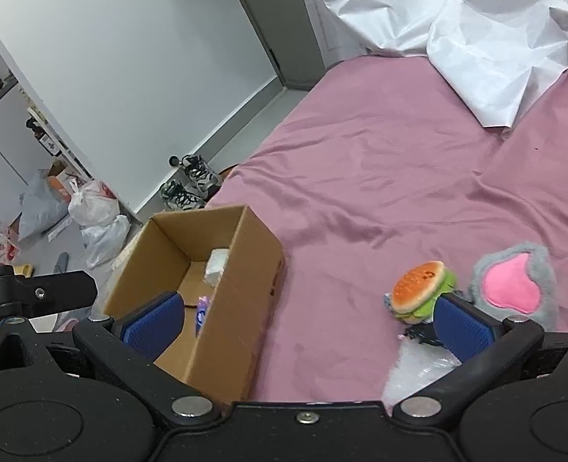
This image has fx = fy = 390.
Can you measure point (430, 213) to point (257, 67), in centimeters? ~144.1 cm.
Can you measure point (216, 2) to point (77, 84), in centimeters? ~64.5 cm.
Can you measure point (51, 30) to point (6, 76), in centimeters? ~133.7 cm.
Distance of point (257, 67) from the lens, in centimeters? ~161.4 cm.
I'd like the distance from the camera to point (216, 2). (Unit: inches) ~53.6 in.
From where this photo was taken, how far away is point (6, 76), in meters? ~1.852 m.
